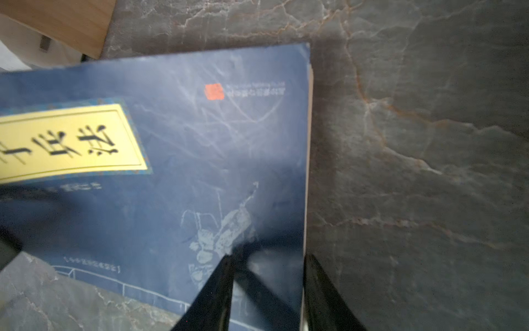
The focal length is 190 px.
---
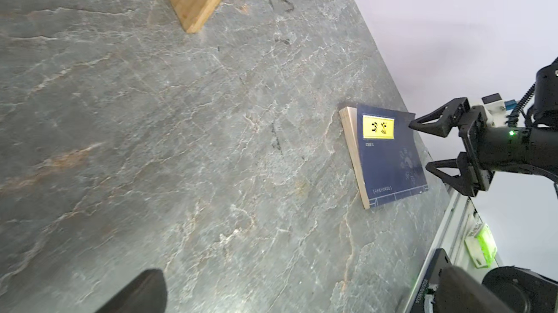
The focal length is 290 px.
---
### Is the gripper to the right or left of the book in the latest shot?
left

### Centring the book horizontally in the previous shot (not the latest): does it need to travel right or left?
right

